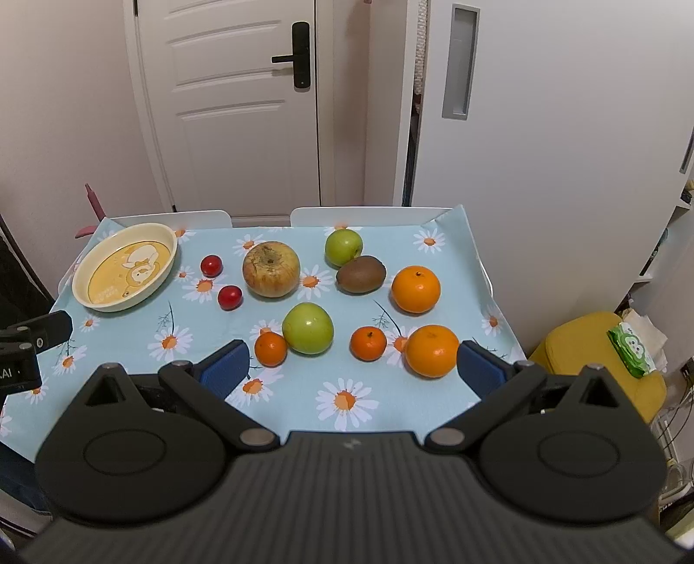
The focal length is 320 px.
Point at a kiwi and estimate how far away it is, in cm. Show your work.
Location: (362, 275)
Opposite edges: (336, 274), (385, 274)
Apparent span = 385 - 336 = 49 px
True span ≈ 6.4 cm
Depth = focal length × true span / apparent span = 320 × 6.4 / 49 = 41.8 cm
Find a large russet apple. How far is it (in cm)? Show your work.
Location: (271, 265)
Opposite edges: (242, 269), (299, 269)
Apparent span = 299 - 242 = 57 px
True span ≈ 7.3 cm
Depth = focal length × true span / apparent span = 320 × 7.3 / 57 = 41.0 cm
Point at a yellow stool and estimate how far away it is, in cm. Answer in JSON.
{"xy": [577, 343], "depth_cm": 73.1}
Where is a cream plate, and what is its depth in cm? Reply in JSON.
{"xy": [129, 265], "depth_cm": 46.0}
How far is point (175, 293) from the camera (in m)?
0.426
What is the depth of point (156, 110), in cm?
114.4
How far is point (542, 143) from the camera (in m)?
0.518
